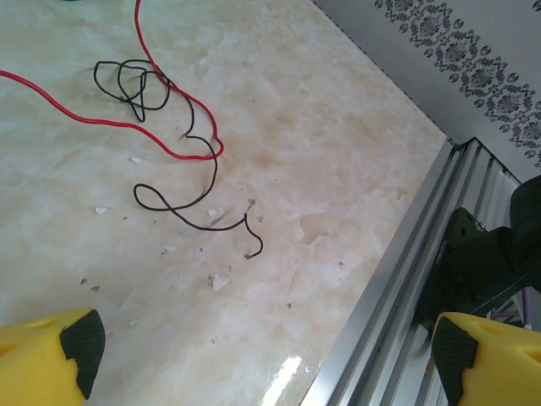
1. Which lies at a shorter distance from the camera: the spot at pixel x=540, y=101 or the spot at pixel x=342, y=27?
Comparing how far the spot at pixel x=540, y=101 and the spot at pixel x=342, y=27 are from the camera, the nearer is the spot at pixel x=540, y=101.
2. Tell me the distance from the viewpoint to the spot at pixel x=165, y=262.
The range from the camera to the spot at pixel x=165, y=262 is 23.4 cm.
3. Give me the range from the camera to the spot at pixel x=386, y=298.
The depth of the spot at pixel x=386, y=298 is 31.4 cm.
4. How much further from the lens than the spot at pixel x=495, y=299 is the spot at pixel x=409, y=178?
The spot at pixel x=409, y=178 is more remote from the camera than the spot at pixel x=495, y=299 by 9.7 cm.
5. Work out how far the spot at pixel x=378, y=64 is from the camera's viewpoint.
The spot at pixel x=378, y=64 is at a depth of 60.8 cm.
